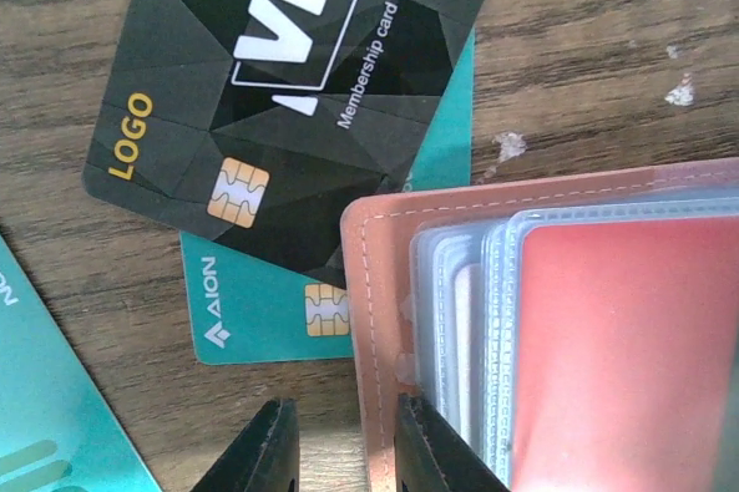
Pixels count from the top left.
Quick one: tapping the dark chip card at 281,76 to move it farther from the teal chip card at 42,468. left or right side, as seen in the image? Left.
Reading the scene right to left like a line of text, which comes first, the teal chip card at 42,468 or the dark chip card at 281,76? The dark chip card.
